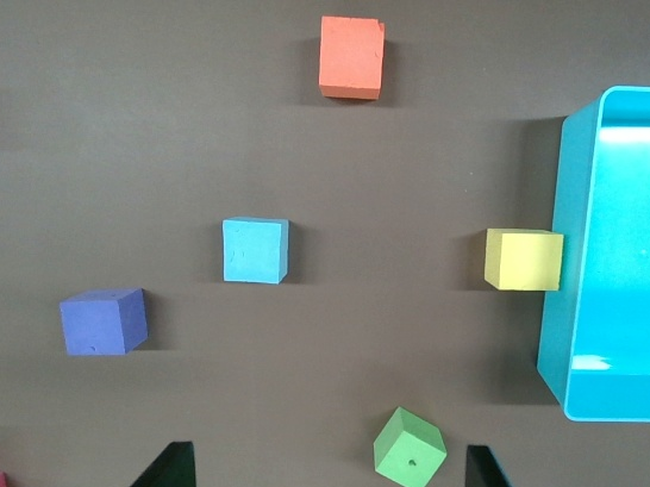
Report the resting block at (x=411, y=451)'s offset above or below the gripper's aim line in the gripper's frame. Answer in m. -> The gripper should go 0.167m down.
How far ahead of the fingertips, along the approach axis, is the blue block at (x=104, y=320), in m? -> About 0.327m.
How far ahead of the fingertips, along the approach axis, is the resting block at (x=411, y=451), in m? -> About 0.340m.
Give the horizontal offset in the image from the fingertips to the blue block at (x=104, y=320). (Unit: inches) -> Roughly 10.4in to the left.
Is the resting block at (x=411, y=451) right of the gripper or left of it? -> That's right.
